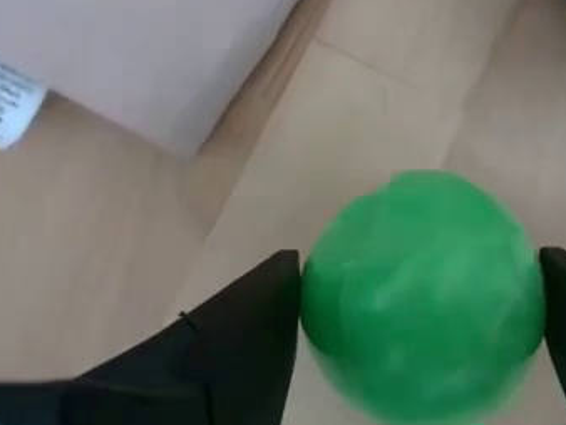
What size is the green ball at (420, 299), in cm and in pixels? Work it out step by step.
Real size: about 3.9 cm
Endpoints: (337, 216), (513, 391)
Size in pixels = sqrt((513 - 337)^2 + (391 - 216)^2) = 248 px
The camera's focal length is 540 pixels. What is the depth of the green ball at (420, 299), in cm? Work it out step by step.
Distance from the camera = focal length * real size / size in pixels = 540 * 3.9 / 248 = 8.5 cm
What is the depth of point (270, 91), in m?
0.138
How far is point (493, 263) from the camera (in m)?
0.083
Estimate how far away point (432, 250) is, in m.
0.081
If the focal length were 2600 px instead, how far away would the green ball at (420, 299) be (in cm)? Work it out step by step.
Distance from the camera = focal length * real size / size in pixels = 2600 * 3.9 / 248 = 40.9 cm
